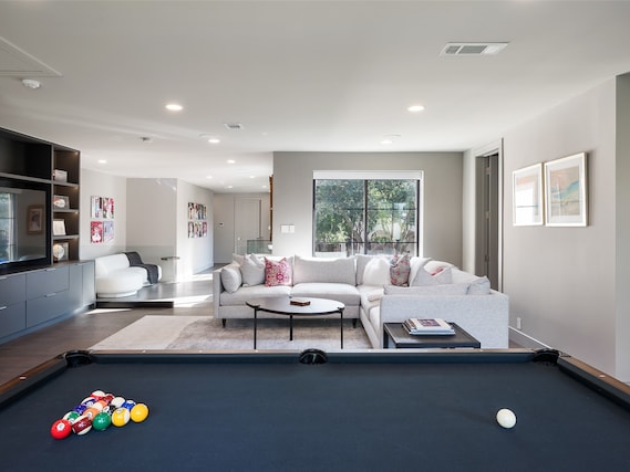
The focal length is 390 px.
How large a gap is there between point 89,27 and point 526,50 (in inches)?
101

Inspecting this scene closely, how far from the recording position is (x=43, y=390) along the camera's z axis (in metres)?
1.45

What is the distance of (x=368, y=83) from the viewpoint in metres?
3.03

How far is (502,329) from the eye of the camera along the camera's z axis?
317 cm

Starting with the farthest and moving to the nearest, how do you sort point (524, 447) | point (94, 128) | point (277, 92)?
point (94, 128) > point (277, 92) > point (524, 447)

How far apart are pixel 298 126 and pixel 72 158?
3.64m

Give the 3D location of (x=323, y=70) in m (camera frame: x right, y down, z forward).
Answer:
(0.06, -1.16, 2.76)

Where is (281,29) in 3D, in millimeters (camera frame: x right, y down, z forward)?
(-182, -1144, 2181)

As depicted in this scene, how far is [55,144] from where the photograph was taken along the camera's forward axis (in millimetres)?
5381

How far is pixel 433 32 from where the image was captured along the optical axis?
2.21 metres

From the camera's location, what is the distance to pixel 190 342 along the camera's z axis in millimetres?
4366

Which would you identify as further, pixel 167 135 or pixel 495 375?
pixel 167 135

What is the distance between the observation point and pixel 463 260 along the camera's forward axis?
19.7 ft

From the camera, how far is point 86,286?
5954mm

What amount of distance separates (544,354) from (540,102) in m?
2.66

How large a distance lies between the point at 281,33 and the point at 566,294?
3.21m

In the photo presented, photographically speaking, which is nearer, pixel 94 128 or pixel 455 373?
pixel 455 373

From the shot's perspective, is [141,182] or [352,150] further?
[141,182]

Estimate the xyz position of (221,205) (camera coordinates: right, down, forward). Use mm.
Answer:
(-3066, -1024, 13074)

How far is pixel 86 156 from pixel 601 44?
21.8 ft

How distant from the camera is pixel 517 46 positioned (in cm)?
238

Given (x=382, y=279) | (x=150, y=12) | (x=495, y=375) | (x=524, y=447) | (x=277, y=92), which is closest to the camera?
(x=524, y=447)

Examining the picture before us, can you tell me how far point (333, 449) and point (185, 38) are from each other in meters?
2.27
